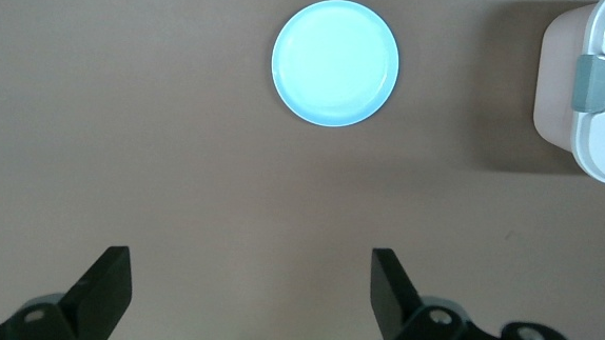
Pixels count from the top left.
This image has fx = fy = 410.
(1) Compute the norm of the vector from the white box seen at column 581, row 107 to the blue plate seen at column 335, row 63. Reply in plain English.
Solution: Close to 30.8 cm.
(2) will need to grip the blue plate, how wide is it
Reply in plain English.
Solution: About 18.7 cm.
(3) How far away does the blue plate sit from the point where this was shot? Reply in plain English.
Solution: 61.3 cm, roughly.
